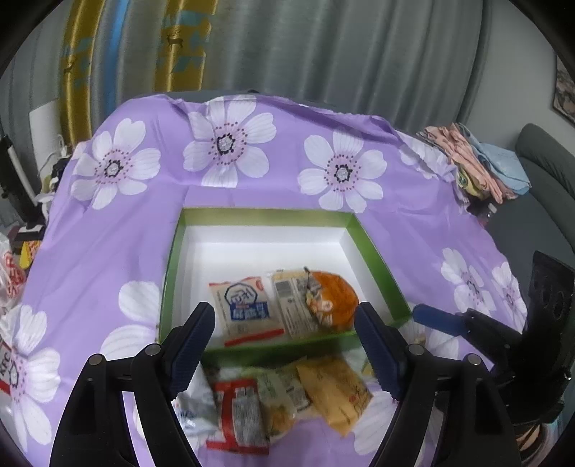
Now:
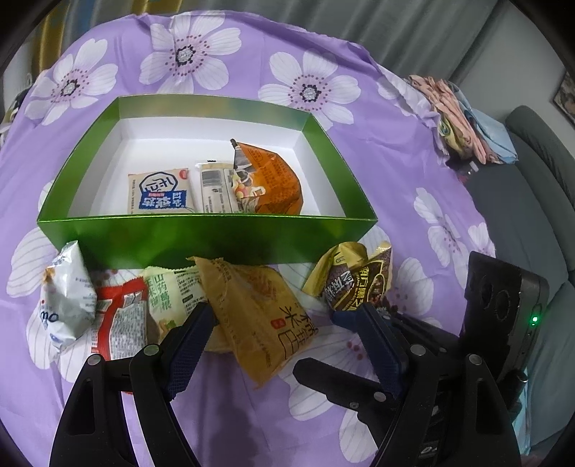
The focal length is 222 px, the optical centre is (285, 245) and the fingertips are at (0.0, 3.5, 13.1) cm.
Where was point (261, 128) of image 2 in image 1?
[311, 230]
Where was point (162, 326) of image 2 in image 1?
[274, 409]
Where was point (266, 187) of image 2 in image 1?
[333, 302]
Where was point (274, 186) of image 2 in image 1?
[339, 301]
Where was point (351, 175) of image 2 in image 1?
[390, 276]
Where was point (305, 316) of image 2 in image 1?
[365, 388]
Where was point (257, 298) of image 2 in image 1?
[339, 386]
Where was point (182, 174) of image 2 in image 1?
[258, 285]
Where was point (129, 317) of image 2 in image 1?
[245, 405]
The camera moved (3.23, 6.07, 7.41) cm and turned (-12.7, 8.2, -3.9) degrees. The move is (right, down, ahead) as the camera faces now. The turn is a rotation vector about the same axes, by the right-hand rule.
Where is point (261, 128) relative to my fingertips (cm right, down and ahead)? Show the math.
Match in image 1: (311, 230)
Lens distortion: too large to triangulate
Depth ≈ 27.9 cm
Right of the camera ≈ -3.3 cm
Down from the camera ≈ -16.4 cm
From the fingertips = (right, down, depth) − fingertips = (-3.3, -16.4, 27.9) − (0.0, 3.5, 13.1) = (-3.3, -19.9, 14.8) cm
If I closed now, would that point be between the fingertips? no
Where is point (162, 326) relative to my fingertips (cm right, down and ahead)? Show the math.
Match in image 1: (274, 409)
Lens distortion: too large to triangulate
Depth ≈ 11.7 cm
Right of the camera ≈ -7.7 cm
Down from the camera ≈ 5.1 cm
From the fingertips = (right, down, depth) − fingertips = (-7.7, 5.1, 11.7) − (0.0, 3.5, 13.1) = (-7.7, 1.6, -1.4) cm
If I closed now, would that point be between the fingertips? no
